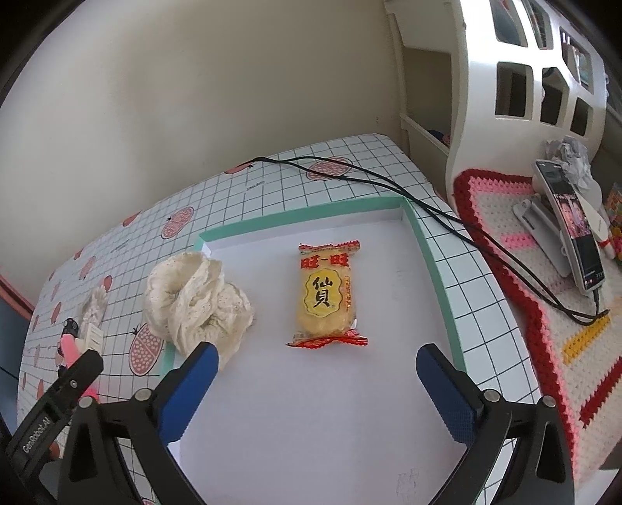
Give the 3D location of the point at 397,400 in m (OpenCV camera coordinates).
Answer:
(0.058, 0.089, 0.145)

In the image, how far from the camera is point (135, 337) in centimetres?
22.8

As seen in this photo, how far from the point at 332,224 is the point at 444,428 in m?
0.215

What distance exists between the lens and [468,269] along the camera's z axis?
0.626 ft

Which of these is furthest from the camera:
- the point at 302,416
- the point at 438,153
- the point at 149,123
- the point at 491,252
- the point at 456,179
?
the point at 149,123

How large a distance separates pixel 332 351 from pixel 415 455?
0.103 meters

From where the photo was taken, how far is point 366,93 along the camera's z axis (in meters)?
0.376

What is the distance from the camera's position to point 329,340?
0.531 feet

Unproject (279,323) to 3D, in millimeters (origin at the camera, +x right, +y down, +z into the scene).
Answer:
(-30, 42, 198)

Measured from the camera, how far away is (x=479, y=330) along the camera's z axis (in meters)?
0.158

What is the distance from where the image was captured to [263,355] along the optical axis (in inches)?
7.27

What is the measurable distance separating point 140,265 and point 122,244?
139 mm

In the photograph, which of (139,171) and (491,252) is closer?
(491,252)

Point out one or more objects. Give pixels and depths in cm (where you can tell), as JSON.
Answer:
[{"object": "black cable", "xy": [388, 186]}, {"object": "cream lace cloth", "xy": [198, 299]}, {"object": "snack packet", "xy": [326, 295], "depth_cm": 17.5}]

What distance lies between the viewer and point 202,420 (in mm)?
159

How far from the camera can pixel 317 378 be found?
166 millimetres

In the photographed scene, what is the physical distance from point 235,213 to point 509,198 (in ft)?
1.229

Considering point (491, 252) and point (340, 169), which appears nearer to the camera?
point (491, 252)
